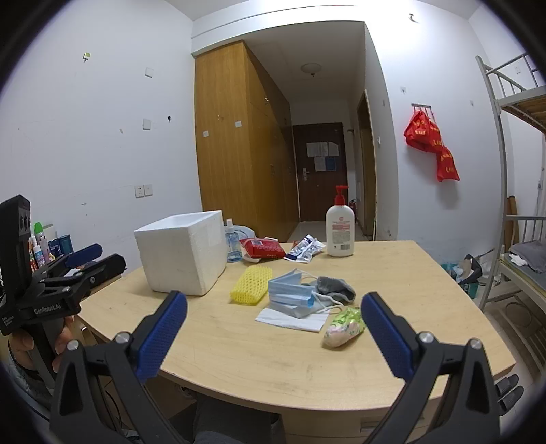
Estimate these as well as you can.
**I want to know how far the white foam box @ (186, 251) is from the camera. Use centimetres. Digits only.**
40.5

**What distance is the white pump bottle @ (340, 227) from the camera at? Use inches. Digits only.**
21.9

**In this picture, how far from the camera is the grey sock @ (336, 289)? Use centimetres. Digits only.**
37.1

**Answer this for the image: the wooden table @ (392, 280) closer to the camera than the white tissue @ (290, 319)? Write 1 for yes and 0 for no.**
0

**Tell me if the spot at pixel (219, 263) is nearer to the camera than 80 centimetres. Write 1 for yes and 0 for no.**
1

